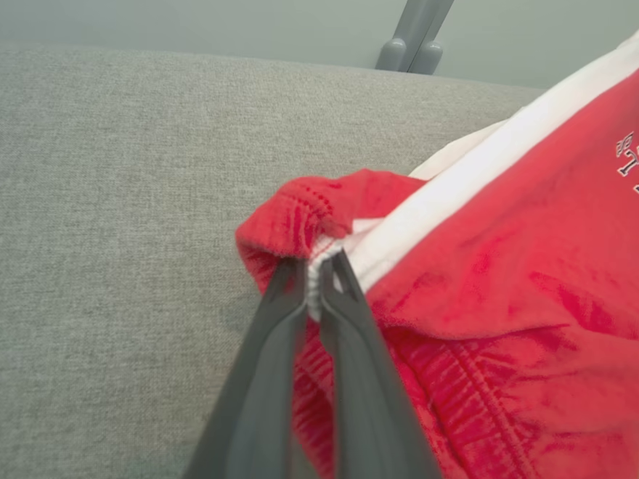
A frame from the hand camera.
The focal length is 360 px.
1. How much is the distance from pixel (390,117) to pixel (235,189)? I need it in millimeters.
126 millimetres
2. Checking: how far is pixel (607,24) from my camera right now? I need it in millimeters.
607 millimetres
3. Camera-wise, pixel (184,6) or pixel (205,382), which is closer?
Pixel (205,382)
